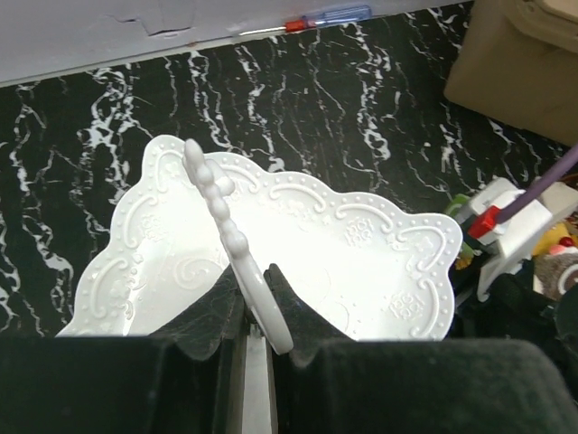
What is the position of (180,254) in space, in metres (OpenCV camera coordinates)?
(-0.047, 0.016, 0.165)

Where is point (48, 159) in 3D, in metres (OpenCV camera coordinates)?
(-0.277, -0.066, 0.429)

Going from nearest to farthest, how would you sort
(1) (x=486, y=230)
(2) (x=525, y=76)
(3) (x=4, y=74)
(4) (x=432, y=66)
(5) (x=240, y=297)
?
1. (5) (x=240, y=297)
2. (1) (x=486, y=230)
3. (2) (x=525, y=76)
4. (3) (x=4, y=74)
5. (4) (x=432, y=66)

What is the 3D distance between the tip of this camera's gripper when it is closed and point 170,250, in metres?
0.04

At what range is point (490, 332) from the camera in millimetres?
299

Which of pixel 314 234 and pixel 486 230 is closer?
pixel 314 234

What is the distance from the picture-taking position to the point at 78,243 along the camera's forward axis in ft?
1.33

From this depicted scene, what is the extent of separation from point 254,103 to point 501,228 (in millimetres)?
318

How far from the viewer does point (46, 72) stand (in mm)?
458

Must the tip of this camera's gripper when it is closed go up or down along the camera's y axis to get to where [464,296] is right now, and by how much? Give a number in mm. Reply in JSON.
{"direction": "down", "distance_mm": 41}

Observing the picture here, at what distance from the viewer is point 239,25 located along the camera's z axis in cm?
50.8

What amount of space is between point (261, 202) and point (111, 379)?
14.4cm

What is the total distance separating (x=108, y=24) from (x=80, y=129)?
13.0cm

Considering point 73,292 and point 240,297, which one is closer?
point 240,297

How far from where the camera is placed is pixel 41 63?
1.489 feet

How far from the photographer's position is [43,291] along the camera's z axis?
388 millimetres

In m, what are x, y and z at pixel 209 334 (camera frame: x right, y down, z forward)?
(-0.016, 0.024, 0.078)

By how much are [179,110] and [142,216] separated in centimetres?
33.0

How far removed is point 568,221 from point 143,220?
473mm

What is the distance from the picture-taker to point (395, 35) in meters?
0.54

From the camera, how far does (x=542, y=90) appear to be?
431 mm

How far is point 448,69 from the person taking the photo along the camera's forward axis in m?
0.53

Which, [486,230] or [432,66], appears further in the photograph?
[432,66]

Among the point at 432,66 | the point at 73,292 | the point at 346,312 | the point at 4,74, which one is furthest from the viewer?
the point at 432,66

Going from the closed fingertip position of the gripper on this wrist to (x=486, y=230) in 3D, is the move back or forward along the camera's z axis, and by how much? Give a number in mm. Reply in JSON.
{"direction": "forward", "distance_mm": 119}

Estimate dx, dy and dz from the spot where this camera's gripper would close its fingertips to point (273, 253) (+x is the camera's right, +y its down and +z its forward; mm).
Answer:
(6, -4, 17)

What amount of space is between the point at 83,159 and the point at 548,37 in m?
0.48
